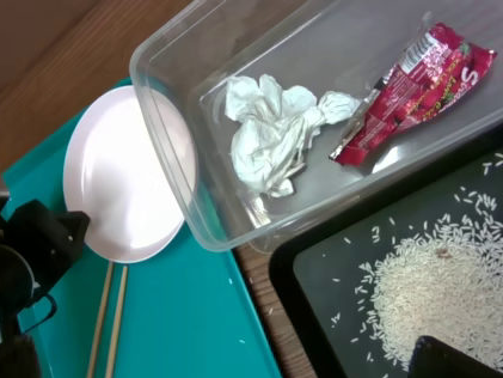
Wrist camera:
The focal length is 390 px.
In the wrist cam view, is the white tissue at 280,115 up or down from where the gripper points, and by how much in cm?
Answer:
Up by 0.6 centimeters
In the wrist cam view, is the red wrapper at 445,63 up or down from where the gripper points, and by how much in cm?
Answer:
Up by 5.3 centimeters
fingertips—the chopstick at 110,268 distance in cm?
Answer:
36.9 centimeters
how much to nudge the hand left or right for the white tissue at 280,115
(in cm)
Answer:
Right by 5.0 centimeters
What's the lateral misalignment of the red wrapper at 445,63 relative to the jaws in cm?
Answer:
Right by 17.1 centimeters
How much further along its pointing direction must the tool tip go to reach the level of the red wrapper at 445,63 in cm?
Answer:
24.9 centimeters
